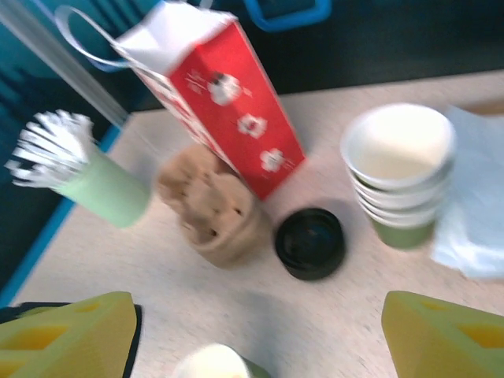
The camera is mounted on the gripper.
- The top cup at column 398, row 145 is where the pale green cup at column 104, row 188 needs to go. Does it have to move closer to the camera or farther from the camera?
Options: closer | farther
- closer
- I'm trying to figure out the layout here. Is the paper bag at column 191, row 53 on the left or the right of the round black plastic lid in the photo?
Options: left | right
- left
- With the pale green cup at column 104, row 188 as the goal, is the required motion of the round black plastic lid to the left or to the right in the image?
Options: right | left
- left
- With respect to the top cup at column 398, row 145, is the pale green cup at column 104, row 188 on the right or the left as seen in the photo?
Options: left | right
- left
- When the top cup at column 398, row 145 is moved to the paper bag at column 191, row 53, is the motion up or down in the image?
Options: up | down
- up
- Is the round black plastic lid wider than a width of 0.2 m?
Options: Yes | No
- No
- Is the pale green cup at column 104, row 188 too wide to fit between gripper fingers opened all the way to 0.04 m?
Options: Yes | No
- Yes
